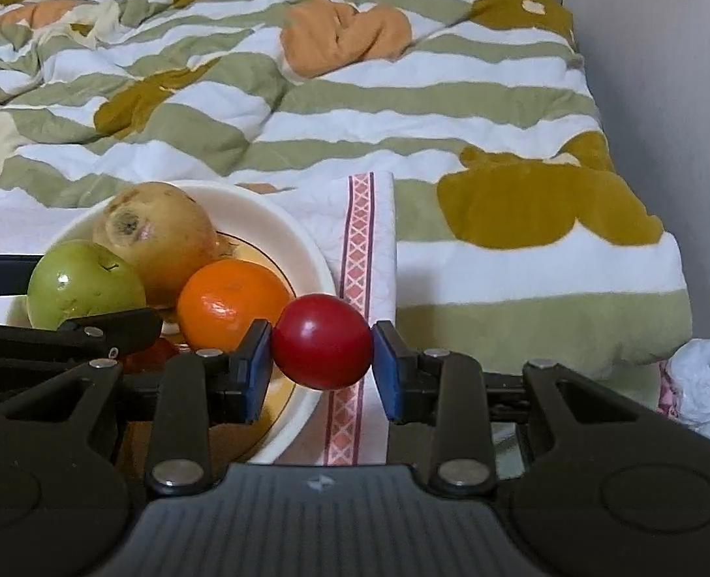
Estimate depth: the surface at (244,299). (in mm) 226mm.
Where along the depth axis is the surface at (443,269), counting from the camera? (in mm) 426mm.
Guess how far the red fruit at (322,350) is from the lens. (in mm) 134mm.
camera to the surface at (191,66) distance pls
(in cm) 71.9cm.
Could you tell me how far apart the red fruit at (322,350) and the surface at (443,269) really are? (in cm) 30.6cm.
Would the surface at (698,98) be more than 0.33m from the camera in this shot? Yes.
